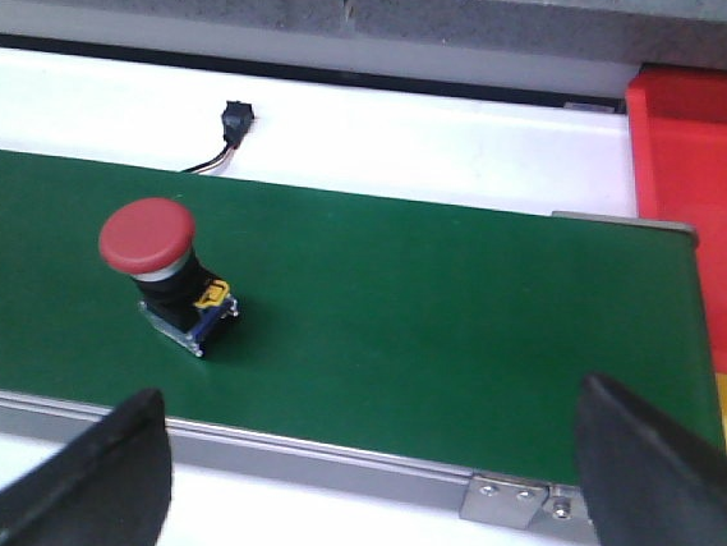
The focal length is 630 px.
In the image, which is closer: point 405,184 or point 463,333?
point 463,333

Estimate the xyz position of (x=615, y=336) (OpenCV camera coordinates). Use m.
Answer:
(0.123, 0.031, 0.309)

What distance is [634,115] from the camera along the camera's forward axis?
0.45 metres

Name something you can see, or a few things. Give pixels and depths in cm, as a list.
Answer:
- red tray (702, 210): 43.9 cm
- small black connector (231, 124): 48.5 cm

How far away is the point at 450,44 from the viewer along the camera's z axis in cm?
46.5

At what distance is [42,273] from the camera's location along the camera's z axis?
337 mm

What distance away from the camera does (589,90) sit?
494 mm

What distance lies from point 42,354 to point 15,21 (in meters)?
0.37

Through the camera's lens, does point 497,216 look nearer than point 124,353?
No

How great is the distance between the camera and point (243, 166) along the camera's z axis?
475mm

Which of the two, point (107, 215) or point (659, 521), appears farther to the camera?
point (107, 215)

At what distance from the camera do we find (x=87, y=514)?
3.28 inches

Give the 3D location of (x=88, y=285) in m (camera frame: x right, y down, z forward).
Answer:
(-0.144, 0.007, 0.332)

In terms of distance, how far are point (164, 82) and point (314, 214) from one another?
26.2 cm

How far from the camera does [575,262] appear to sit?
1.094ft

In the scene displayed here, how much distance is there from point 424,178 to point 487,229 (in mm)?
128

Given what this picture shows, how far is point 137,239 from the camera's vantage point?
246 millimetres

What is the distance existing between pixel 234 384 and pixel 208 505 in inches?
3.31
